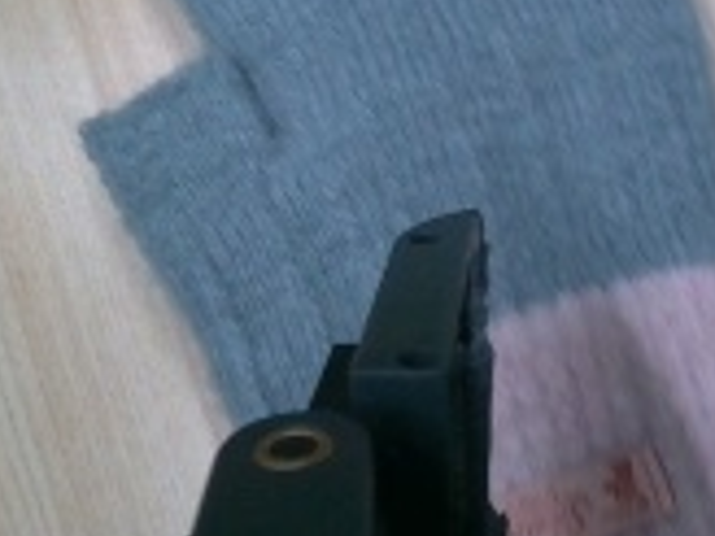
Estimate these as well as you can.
Query: Where in the image can you see the small label? Format: JSON
Result: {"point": [586, 507]}
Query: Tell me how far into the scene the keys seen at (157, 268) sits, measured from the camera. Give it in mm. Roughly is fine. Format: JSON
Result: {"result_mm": null}
Query: Does the camera see the spot at pixel (41, 464) from a shorter distance than the spot at pixel (525, 337)? Format: JSON
Result: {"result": false}
Query: Distance of the spot at pixel (394, 442) from the lens (mm)? Roughly is fine. Format: JSON
Result: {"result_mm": 75}
